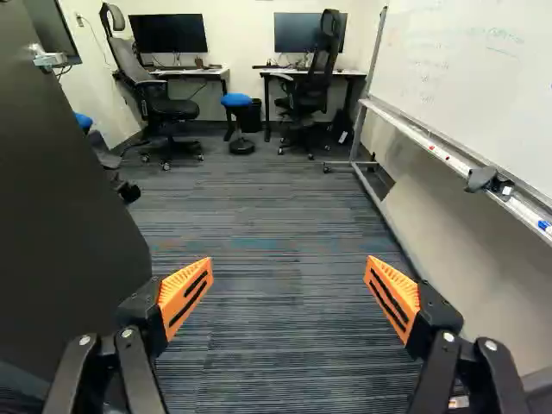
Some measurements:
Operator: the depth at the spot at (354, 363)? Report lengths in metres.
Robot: 0.88 m
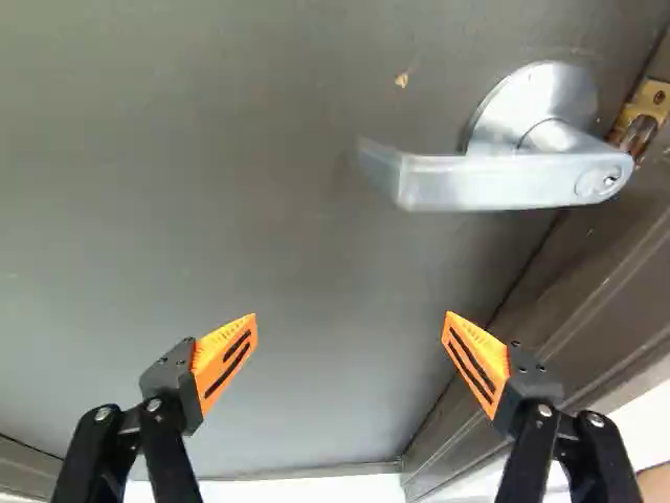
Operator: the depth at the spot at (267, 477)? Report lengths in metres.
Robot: 0.82 m
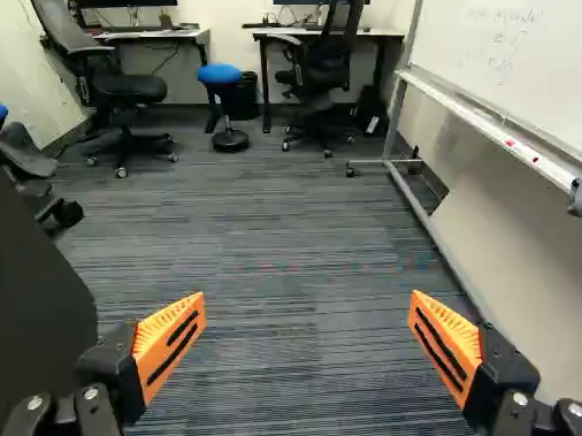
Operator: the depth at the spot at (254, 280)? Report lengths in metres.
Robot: 1.27 m
